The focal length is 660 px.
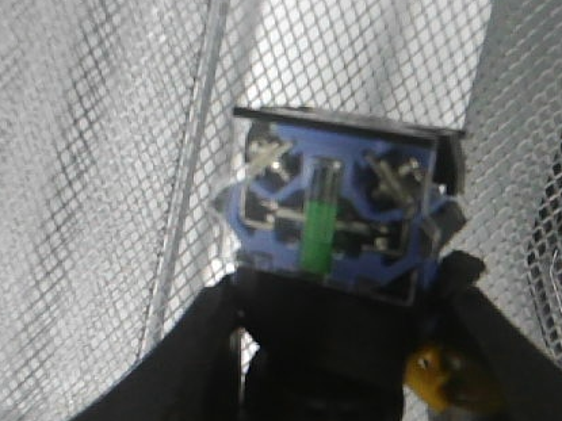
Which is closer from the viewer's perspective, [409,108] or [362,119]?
[362,119]

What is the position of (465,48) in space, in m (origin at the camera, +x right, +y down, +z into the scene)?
(0.071, -0.062, 0.248)

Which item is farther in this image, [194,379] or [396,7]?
[396,7]

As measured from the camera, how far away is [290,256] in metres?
0.108

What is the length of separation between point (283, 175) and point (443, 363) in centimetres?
4.0

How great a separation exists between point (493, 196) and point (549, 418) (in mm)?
181

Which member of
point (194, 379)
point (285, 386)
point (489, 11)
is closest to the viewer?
point (194, 379)

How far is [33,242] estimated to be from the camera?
0.269 m

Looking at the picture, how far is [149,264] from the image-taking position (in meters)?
0.274

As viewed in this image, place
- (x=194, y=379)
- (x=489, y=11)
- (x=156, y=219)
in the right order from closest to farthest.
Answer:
(x=194, y=379) < (x=489, y=11) < (x=156, y=219)

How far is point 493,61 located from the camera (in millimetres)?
247

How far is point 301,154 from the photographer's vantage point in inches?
4.15

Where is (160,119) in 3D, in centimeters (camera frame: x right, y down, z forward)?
(-4.7, -3.5, 26.3)

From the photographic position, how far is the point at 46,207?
0.872 ft

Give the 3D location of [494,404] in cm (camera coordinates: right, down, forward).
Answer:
(2.7, 2.4, 8.2)

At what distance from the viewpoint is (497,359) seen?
8.7 centimetres

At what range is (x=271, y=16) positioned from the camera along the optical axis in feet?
0.835

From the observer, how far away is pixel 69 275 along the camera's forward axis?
0.273 m

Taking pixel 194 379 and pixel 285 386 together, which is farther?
pixel 285 386

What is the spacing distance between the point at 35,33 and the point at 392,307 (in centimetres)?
20.5

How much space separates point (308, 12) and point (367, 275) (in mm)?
173

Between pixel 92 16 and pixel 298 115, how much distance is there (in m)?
0.176
